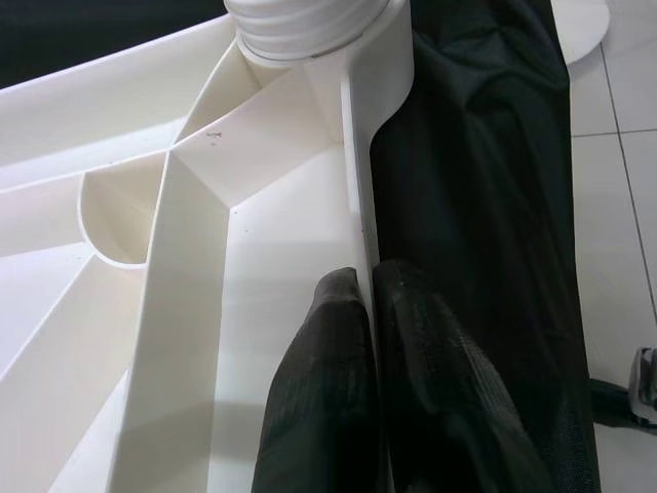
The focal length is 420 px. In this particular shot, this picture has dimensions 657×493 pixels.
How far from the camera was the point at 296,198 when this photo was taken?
0.510 ft

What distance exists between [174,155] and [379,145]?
0.070 meters

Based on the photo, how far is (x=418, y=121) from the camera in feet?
0.475

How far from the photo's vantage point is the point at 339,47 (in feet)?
0.391

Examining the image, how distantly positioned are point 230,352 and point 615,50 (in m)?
1.123

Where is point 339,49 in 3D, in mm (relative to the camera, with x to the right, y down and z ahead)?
(2, -56, 120)

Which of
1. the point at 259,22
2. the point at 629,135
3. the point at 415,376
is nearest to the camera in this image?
the point at 415,376

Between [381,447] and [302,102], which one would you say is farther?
[302,102]

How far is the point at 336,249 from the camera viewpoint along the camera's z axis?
0.135 m

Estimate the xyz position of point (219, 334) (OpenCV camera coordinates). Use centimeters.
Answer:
(-3.8, 3.0, 14.1)

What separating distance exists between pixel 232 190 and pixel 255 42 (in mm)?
57

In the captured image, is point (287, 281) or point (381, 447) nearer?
point (381, 447)

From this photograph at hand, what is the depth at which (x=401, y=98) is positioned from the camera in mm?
141

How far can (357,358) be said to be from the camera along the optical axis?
0.207ft

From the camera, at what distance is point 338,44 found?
119 mm

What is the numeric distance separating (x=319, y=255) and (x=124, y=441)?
74mm

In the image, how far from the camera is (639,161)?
81.4cm

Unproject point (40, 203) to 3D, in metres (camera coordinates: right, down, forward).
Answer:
(-0.118, -0.017, 0.169)

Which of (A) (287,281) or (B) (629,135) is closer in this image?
(A) (287,281)

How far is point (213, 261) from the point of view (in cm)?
15.1

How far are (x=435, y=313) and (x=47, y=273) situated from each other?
0.177 m

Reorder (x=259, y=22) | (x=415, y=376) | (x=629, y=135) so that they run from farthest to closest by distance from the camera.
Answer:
1. (x=629, y=135)
2. (x=259, y=22)
3. (x=415, y=376)

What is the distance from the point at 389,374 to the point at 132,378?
67 millimetres
